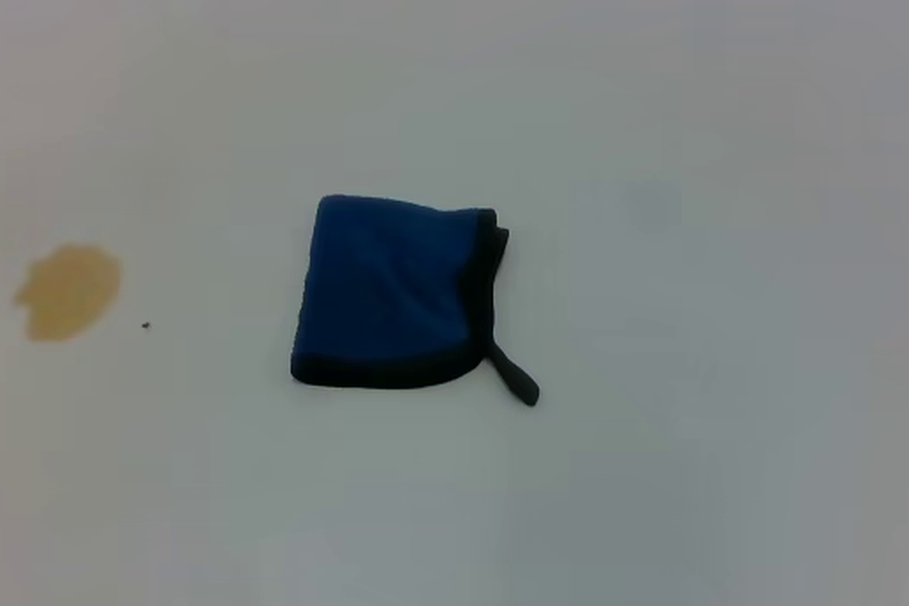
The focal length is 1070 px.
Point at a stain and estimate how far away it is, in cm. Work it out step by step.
Position in the image: (71, 289)
Edges: (29, 315), (118, 261)
Size in the image = √((118 − 29)² + (315 − 261)²) = 104 px
Real size ≈ 5.7 cm
Depth = focal length × real size / size in the image = 1070 × 5.7 / 104 = 58.6 cm
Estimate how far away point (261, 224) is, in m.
0.627
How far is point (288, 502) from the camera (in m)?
0.528
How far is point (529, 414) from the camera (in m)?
0.556
